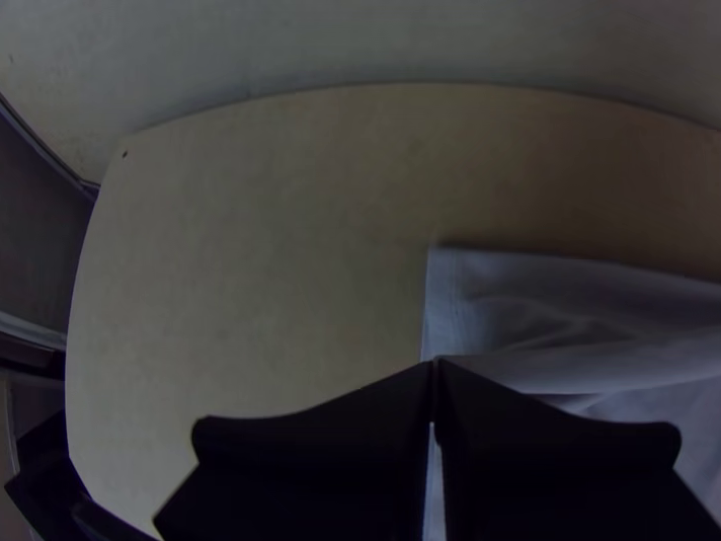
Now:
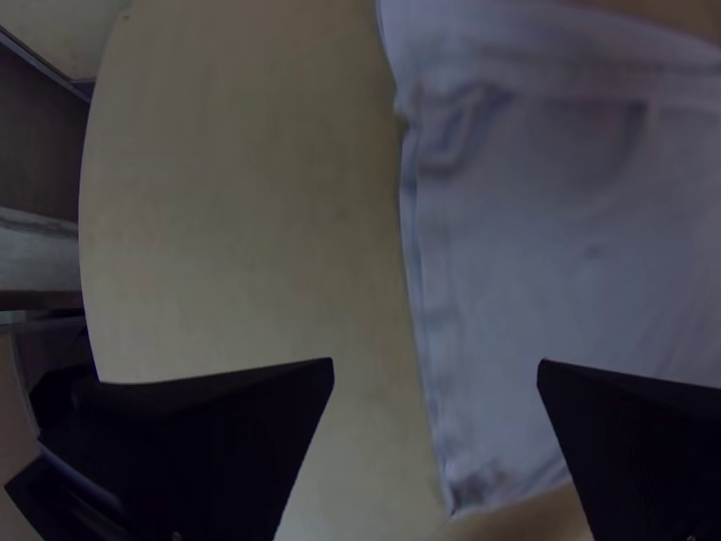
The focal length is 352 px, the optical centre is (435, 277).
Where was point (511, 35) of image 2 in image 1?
[601, 397]
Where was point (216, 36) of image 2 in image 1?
[204, 279]
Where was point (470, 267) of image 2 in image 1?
out of view
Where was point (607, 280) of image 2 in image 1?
out of view
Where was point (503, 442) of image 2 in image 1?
out of view
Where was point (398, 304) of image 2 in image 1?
out of view
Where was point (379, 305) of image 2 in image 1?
out of view
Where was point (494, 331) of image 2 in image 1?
out of view
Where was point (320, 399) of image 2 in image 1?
on the gripper
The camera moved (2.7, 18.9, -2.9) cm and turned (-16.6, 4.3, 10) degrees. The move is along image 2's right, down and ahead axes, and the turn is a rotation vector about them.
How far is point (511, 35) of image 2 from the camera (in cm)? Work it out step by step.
In image 1: (601, 397)
Lens distortion: too large to triangulate
Estimated depth ≈ 22.3 cm
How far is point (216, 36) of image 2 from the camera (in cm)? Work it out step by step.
In image 1: (204, 279)
Lens distortion: too large to triangulate
Estimated depth ≈ 20.8 cm
